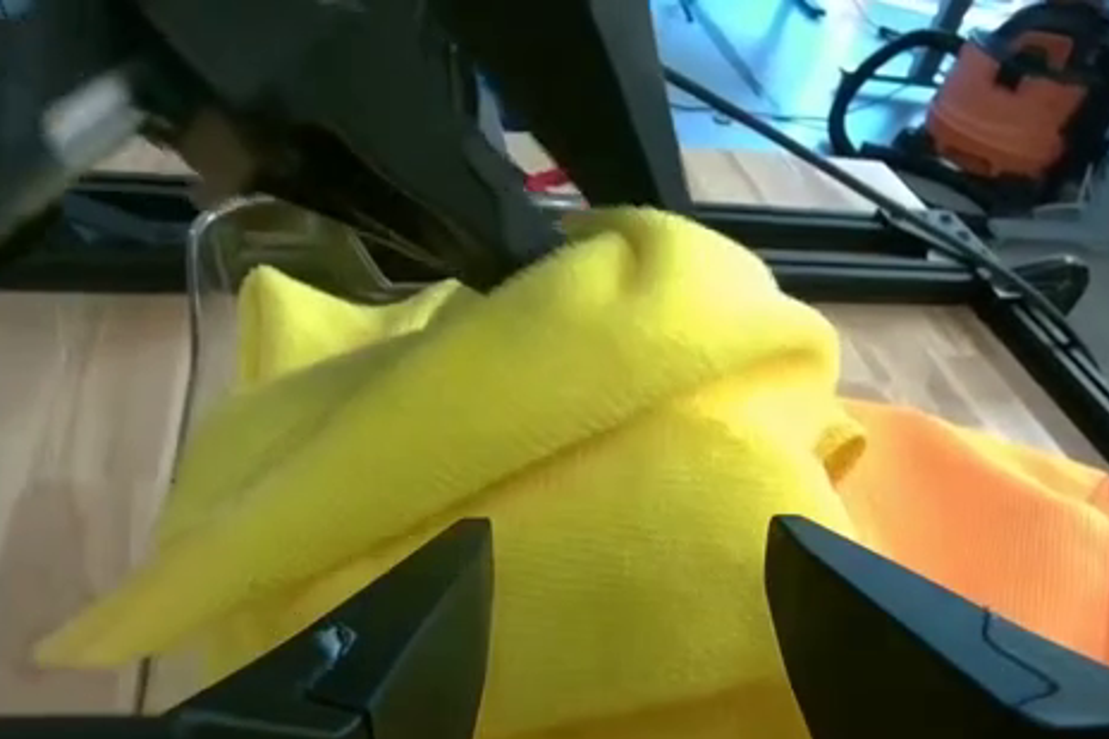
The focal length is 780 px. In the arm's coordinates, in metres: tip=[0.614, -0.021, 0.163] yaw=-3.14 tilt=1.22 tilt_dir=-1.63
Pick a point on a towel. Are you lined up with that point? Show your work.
Towel: at (598, 405)
Going straight down, the gripper lands at: (631, 612)
Offset right in the picture ≈ -0.009 m
Offset up in the picture ≈ 0.018 m
Picture right, in the arm's axes = (cos(yaw), sin(yaw)) = (cos(-3.14), sin(-3.14)) = (-1.000, -0.002)
Picture up, in the arm's axes = (-sin(yaw), cos(yaw)) = (0.002, -1.000)
Move = offset right · picture right + offset up · picture up = -0.009 · (-1.000, -0.002) + 0.018 · (0.002, -1.000) = (0.009, -0.018) m
New position = tip + move = (0.614, -0.021) + (0.009, -0.018) = (0.623, -0.039) m
Distance to move = √(0.009² + (-0.018)²) = 0.02012 m
Lined up (within 0.02 m)? 0.02012 ≥ 0.02, so no
